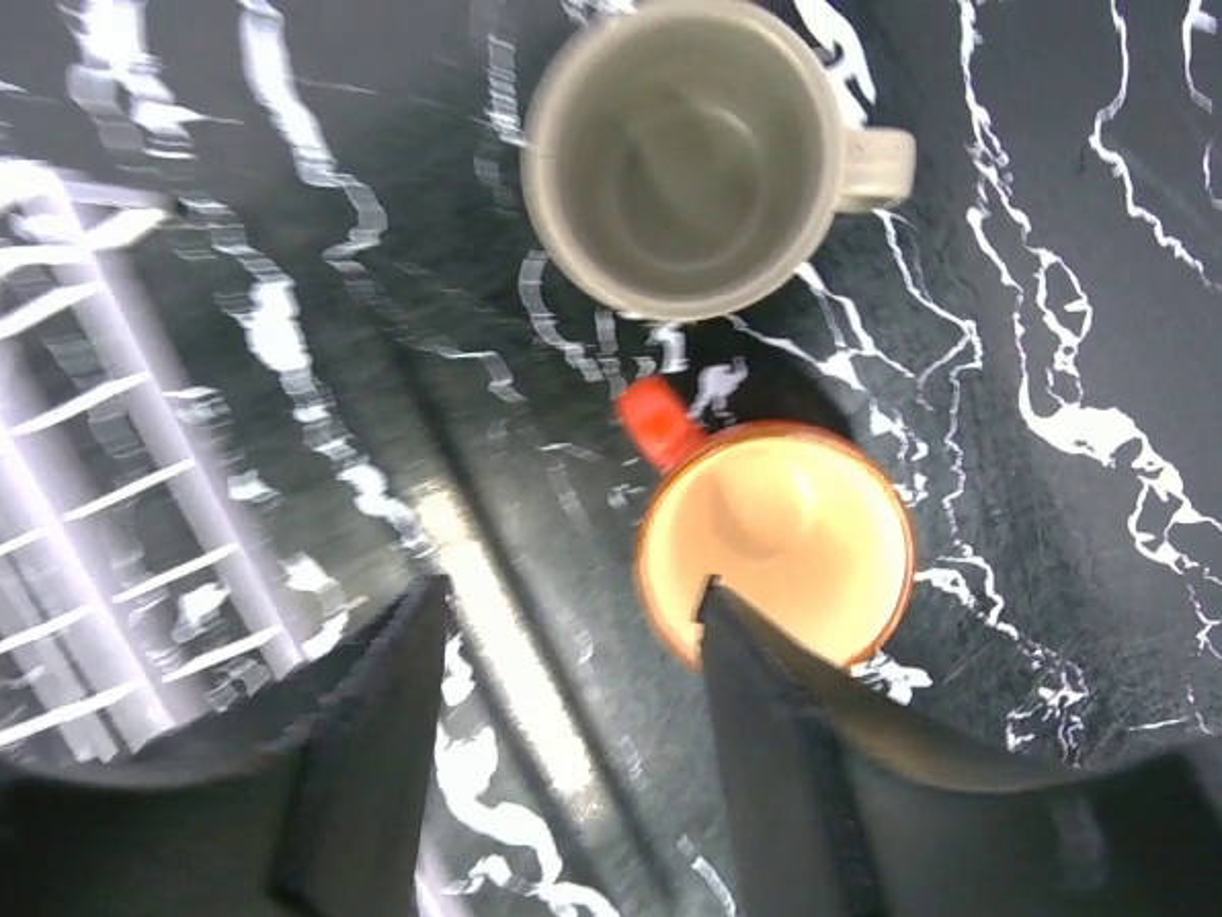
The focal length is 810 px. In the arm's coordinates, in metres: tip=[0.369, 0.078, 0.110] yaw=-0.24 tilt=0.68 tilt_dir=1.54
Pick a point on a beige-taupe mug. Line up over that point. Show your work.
Beige-taupe mug: at (691, 158)
Spot straight below the gripper: (629, 498)
Gap right in the picture ≈ 0.018 m
Gap up in the picture ≈ 0.096 m
Picture right, in the arm's axes = (cos(yaw), sin(yaw)) = (cos(-0.24), sin(-0.24)) = (0.971, -0.238)
Picture up, in the arm's axes = (-sin(yaw), cos(yaw)) = (0.238, 0.971)
Move = gap right · picture right + gap up · picture up = 0.018 · (0.971, -0.238) + 0.096 · (0.238, 0.971) = (0.040, 0.089) m
Target = tip + move = (0.369, 0.078) + (0.040, 0.089) = (0.409, 0.167) m
Distance to move = √(0.040² + 0.089²) = 0.098 m
Lined up already (within 0.02 m)? 0.098 ≥ 0.02, so no
